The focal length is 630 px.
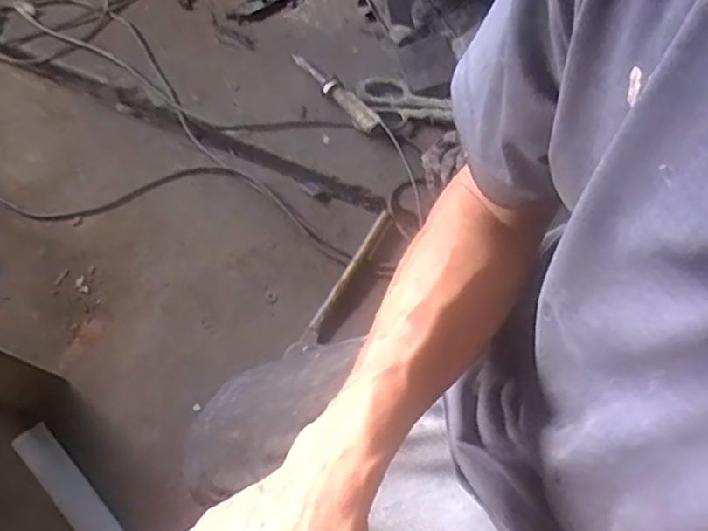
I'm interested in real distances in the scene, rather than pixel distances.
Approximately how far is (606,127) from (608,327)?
97 millimetres

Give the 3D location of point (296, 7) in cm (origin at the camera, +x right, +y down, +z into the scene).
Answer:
(-9.0, -40.4, 99.2)

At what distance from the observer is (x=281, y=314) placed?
78.4cm

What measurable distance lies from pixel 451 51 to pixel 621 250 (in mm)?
713

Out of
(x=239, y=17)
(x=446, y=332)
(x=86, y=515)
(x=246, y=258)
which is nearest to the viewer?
(x=446, y=332)

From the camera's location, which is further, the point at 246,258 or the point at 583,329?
the point at 246,258

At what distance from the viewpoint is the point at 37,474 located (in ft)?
2.307

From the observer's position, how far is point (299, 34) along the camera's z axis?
97.3 cm

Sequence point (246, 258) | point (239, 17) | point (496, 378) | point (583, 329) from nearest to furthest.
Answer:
point (583, 329)
point (496, 378)
point (246, 258)
point (239, 17)

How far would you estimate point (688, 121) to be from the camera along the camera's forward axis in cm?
23.5

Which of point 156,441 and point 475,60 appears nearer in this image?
point 475,60

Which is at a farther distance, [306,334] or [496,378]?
[306,334]

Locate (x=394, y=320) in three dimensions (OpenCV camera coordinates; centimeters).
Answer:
(2.4, 3.3, 37.1)

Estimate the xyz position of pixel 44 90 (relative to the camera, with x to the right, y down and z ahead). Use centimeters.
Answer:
(-45.3, -25.6, 92.6)

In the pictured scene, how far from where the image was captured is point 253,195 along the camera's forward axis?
84.8 centimetres

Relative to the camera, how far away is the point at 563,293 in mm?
332

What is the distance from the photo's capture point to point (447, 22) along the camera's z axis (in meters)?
0.930

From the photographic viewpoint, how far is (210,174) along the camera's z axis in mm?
869

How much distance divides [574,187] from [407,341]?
12.2cm

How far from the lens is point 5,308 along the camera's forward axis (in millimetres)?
797

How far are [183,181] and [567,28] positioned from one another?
670 mm

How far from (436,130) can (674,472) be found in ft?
2.108

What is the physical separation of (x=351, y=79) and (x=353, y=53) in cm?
5.5
